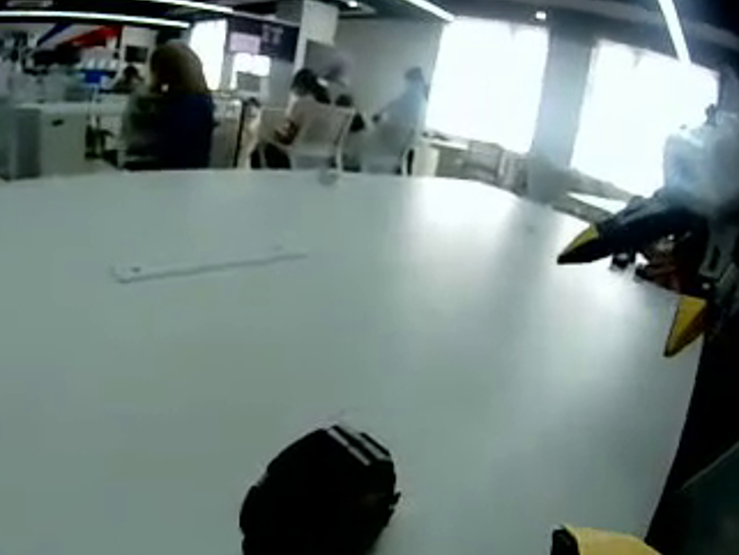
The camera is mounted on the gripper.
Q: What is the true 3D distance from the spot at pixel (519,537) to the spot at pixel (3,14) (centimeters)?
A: 673.4 cm
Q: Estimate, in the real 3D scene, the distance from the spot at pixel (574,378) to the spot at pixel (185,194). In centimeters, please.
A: 79.3 cm
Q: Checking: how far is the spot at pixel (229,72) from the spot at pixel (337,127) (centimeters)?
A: 105.6 cm
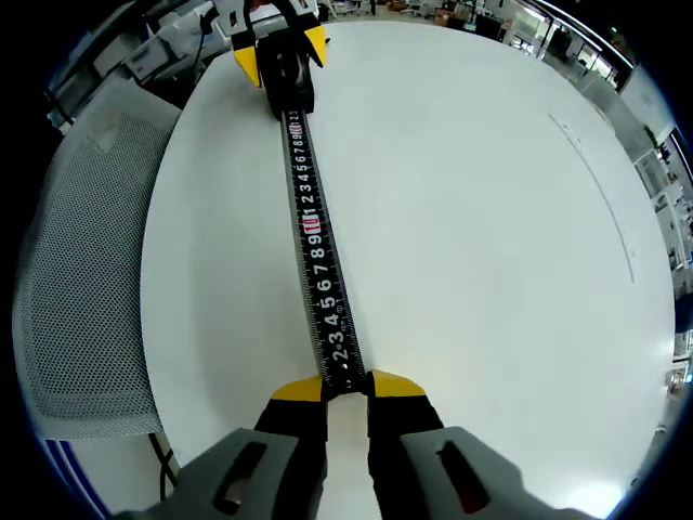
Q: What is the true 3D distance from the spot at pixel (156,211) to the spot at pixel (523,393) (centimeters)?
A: 36.6 cm
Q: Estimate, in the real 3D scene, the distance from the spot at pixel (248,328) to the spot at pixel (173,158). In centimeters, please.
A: 22.8 cm
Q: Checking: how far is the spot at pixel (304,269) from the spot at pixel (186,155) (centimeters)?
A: 21.1 cm
